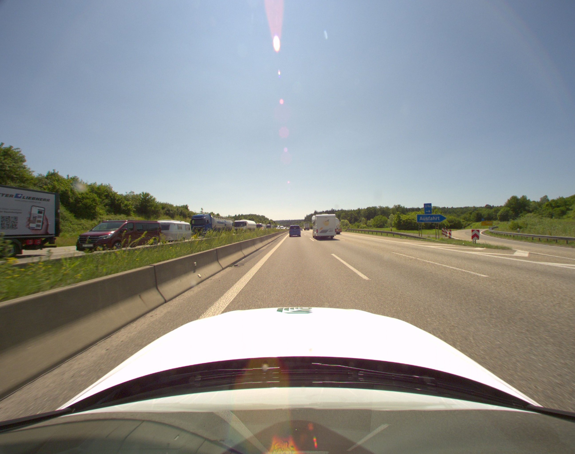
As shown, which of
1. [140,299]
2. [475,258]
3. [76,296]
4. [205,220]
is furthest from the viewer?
[205,220]

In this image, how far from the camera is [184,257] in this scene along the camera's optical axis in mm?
5631

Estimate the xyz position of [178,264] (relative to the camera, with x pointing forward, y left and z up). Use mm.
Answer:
(5361, 2812, -942)

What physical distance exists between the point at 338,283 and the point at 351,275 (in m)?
1.05

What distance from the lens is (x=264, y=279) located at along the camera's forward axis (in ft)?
20.5

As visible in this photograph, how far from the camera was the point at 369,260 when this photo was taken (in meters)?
9.39

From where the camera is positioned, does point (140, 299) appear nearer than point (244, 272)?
Yes

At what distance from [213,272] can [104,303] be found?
3819 mm

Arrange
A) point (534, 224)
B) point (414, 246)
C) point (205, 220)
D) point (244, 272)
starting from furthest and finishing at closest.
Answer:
point (534, 224) > point (205, 220) > point (414, 246) > point (244, 272)

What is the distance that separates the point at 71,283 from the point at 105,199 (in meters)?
45.4

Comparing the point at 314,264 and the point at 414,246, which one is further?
the point at 414,246

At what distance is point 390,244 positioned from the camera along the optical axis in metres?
16.4

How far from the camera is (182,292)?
5.01 metres

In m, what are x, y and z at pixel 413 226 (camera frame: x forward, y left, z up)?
(51.29, -29.03, -0.25)

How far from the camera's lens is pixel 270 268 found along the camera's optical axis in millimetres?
7962

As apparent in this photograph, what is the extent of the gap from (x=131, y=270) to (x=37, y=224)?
44.8 feet

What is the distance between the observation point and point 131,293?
375 centimetres

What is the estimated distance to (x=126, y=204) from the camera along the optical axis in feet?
127

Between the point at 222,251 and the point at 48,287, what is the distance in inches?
230

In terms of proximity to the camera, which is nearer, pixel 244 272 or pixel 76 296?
pixel 76 296

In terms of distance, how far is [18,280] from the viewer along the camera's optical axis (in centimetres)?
263

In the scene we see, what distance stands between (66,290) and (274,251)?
433 inches

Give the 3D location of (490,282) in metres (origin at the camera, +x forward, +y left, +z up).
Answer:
(5.49, -5.09, -1.44)
